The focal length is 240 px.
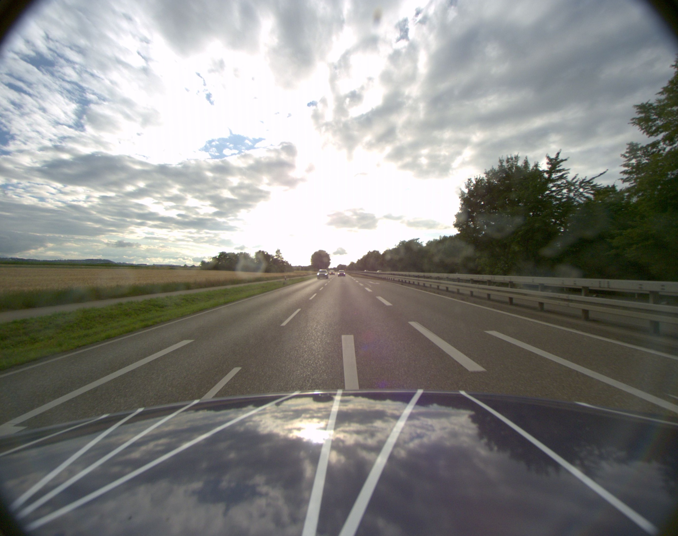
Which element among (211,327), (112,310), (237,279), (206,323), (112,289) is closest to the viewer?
(211,327)

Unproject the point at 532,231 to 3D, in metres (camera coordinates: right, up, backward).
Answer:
(15.76, 3.24, -19.57)

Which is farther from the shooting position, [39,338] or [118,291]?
[118,291]

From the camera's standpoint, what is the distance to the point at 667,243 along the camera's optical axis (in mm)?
12827

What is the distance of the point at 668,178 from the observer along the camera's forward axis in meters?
12.3

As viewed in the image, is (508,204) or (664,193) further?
(508,204)

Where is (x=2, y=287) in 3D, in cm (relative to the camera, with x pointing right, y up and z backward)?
(-1846, -94, -1299)

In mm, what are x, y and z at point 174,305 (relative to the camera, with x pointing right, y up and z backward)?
(-9818, -2033, -14099)

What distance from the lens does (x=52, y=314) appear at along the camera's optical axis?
10.2 m

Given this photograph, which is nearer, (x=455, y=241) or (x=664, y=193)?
(x=664, y=193)

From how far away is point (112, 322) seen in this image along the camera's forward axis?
9812mm

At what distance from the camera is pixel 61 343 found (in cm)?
663

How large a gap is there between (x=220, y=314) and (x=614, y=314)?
11561mm

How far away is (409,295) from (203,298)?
46.5 feet

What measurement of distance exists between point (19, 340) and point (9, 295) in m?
6.49

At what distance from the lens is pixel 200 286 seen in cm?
2422

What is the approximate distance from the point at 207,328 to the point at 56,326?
19.3 feet

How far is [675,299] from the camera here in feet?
14.0

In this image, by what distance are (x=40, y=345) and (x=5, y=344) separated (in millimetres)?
766

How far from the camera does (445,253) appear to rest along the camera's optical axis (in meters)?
65.0

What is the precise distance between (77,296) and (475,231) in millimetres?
32278

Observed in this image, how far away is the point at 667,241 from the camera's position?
12.8 metres

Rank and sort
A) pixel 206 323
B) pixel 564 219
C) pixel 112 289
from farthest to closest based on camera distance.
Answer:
pixel 564 219 → pixel 112 289 → pixel 206 323
